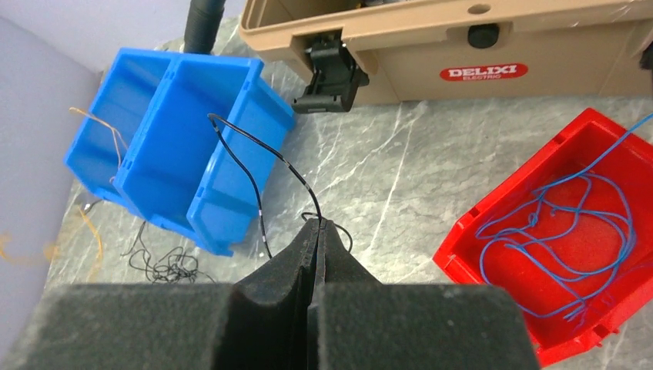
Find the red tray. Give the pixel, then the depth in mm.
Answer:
[493,230], 325 mm

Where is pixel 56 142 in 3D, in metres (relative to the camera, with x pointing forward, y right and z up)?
(0.732, -0.611, 0.090)

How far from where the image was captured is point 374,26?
259 mm

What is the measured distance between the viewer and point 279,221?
0.455 metres

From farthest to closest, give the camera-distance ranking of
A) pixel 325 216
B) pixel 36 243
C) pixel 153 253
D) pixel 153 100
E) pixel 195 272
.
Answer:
pixel 36 243
pixel 153 253
pixel 195 272
pixel 153 100
pixel 325 216

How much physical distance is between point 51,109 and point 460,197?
864 millimetres

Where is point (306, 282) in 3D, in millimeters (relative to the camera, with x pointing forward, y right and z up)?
(80, -6, -24)

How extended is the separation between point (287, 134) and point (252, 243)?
16.5 centimetres

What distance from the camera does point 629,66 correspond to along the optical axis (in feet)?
0.893

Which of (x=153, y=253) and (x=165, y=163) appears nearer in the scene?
(x=165, y=163)

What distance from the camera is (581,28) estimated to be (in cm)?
23.8

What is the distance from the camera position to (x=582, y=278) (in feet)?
0.965

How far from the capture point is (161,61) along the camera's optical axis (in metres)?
0.493

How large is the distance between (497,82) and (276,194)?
304mm

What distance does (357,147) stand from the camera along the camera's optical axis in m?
0.436

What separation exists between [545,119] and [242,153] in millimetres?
345

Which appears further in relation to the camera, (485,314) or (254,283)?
(254,283)

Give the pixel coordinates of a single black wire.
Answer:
[293,169]

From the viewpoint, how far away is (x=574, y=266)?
0.299 meters
